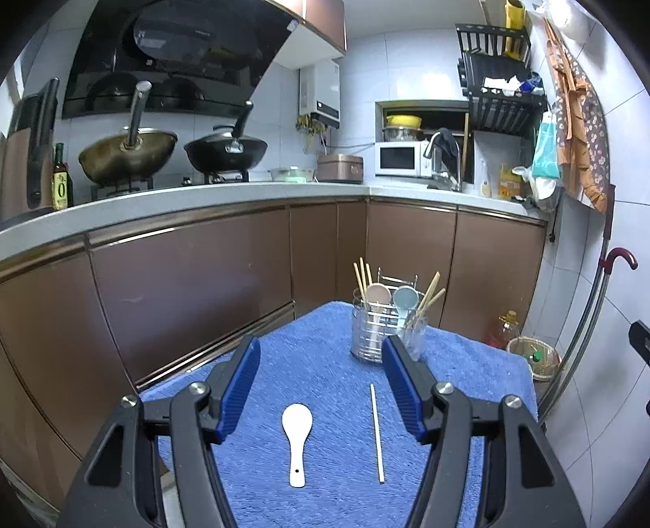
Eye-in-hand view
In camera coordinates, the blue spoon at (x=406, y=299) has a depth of 448 mm.
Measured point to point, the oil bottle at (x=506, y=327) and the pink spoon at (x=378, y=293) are 806 mm apart.
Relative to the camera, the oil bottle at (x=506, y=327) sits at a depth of 829 mm.
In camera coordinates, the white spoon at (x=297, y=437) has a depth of 290 mm.
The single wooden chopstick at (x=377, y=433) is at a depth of 301 mm.
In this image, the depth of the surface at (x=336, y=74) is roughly 1400 mm.
